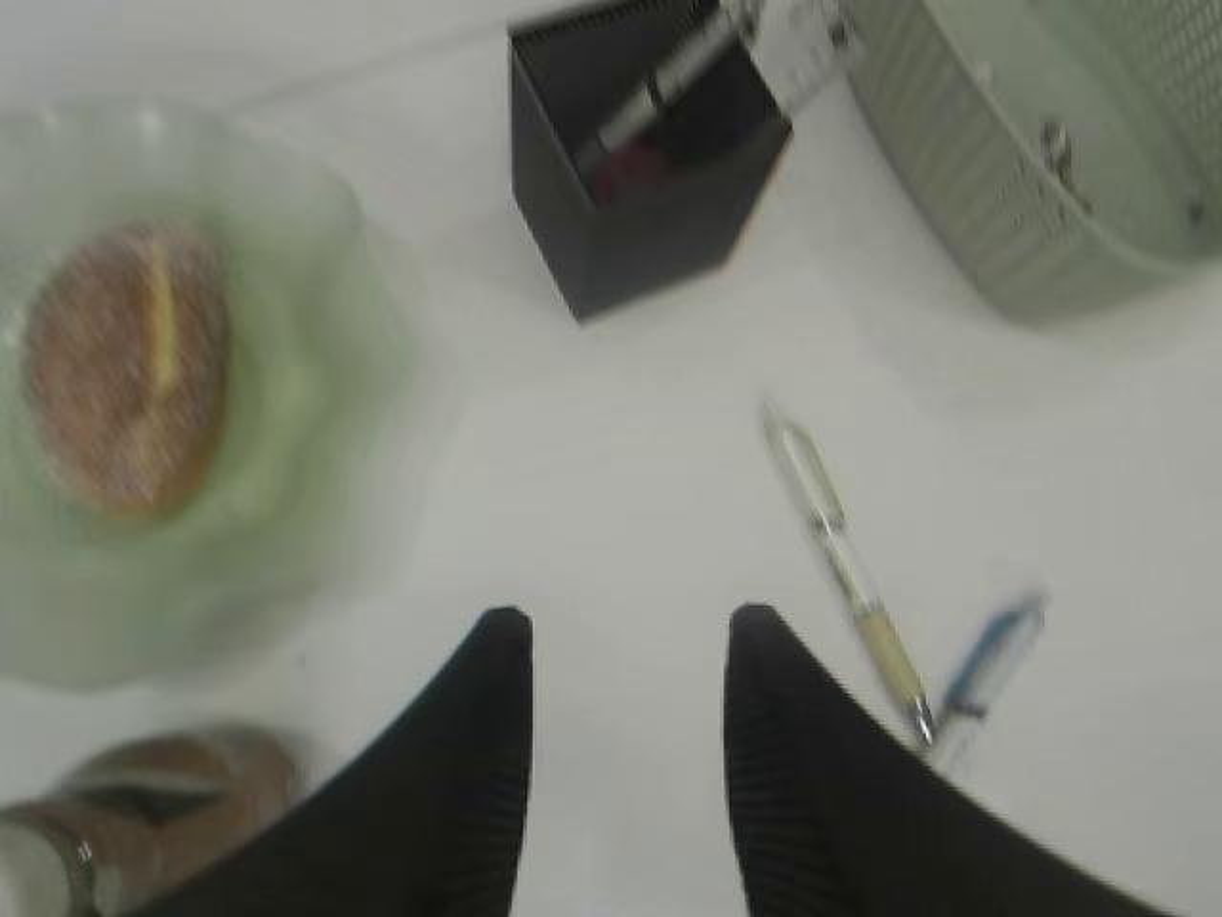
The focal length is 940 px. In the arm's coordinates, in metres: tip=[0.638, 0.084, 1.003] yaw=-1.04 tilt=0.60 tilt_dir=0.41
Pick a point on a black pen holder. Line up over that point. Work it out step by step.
Black pen holder: pixel (631, 230)
Spot straight below the gripper: (565, 652)
Gap right in the picture ~ 0.016 m
Gap up in the picture ~ 0.139 m
Picture right, in the arm's axes = (cos(yaw), sin(yaw)) = (cos(-1.04), sin(-1.04)) = (0.506, -0.862)
Picture up, in the arm's axes = (-sin(yaw), cos(yaw)) = (0.862, 0.506)
Move = gap right * picture right + gap up * picture up = 0.016 * (0.506, -0.862) + 0.139 * (0.862, 0.506) = (0.128, 0.057) m
New position = tip + move = (0.638, 0.084) + (0.128, 0.057) = (0.766, 0.141) m
Length of the move = sqrt(0.128**2 + 0.057**2) = 0.140 m
Lined up before the move (within 0.02 m)? 0.140 >= 0.02, so no
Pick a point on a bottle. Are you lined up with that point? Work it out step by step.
Bottle: pixel (155, 810)
Spot straight below the gripper: (565, 652)
Gap right in the picture ~ -0.104 m
Gap up in the picture ~ -0.037 m
Picture right, in the arm's axes = (cos(yaw), sin(yaw)) = (cos(-1.04), sin(-1.04)) = (0.506, -0.862)
Picture up, in the arm's axes = (-sin(yaw), cos(yaw)) = (0.862, 0.506)
Move = gap right * picture right + gap up * picture up = -0.104 * (0.506, -0.862) + (-0.037) * (0.862, 0.506) = (-0.085, 0.071) m
New position = tip + move = (0.638, 0.084) + (-0.085, 0.071) = (0.553, 0.155) m
Length of the move = sqrt((-0.085)**2 + 0.071**2) = 0.111 m
Lined up (within 0.02 m)? 0.111 >= 0.02, so no
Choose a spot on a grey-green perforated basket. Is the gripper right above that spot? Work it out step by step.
Grey-green perforated basket: pixel (961, 81)
Spot straight below the gripper: (565, 652)
Gap right in the picture ~ 0.133 m
Gap up in the picture ~ 0.201 m
Picture right, in the arm's axes = (cos(yaw), sin(yaw)) = (cos(-1.04), sin(-1.04)) = (0.506, -0.862)
Picture up, in the arm's axes = (-sin(yaw), cos(yaw)) = (0.862, 0.506)
Move = gap right * picture right + gap up * picture up = 0.133 * (0.506, -0.862) + 0.201 * (0.862, 0.506) = (0.241, -0.013) m
New position = tip + move = (0.638, 0.084) + (0.241, -0.013) = (0.879, 0.071) m
Length of the move = sqrt(0.241**2 + (-0.013)**2) = 0.241 m
Lined up (within 0.02 m)? 0.241 >= 0.02, so no
